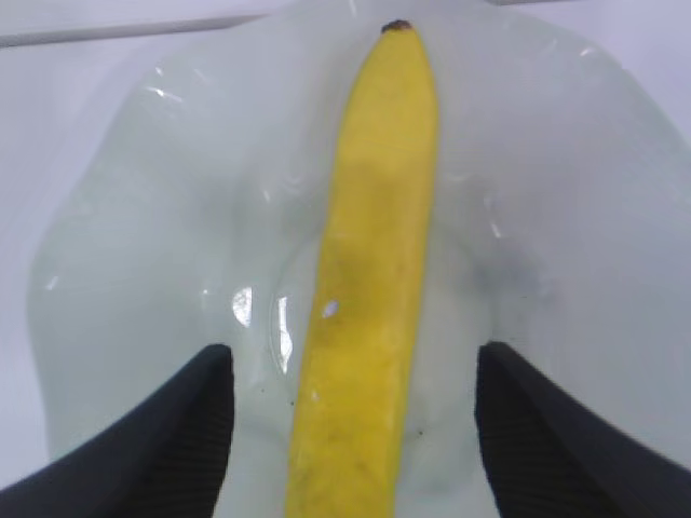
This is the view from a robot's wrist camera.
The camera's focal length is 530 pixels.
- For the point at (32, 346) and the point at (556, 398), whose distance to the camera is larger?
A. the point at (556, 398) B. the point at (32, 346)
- B
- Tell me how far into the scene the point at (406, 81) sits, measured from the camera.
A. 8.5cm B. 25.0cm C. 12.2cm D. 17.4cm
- D
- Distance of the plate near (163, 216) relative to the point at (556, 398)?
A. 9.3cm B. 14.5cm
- B
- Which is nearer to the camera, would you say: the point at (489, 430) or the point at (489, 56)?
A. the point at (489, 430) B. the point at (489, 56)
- A
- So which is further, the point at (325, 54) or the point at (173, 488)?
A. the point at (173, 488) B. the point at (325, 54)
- B
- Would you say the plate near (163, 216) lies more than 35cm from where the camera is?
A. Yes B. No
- B
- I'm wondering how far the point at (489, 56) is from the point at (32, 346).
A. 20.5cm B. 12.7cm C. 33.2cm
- A
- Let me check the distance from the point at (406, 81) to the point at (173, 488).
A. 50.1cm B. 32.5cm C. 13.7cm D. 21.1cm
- C
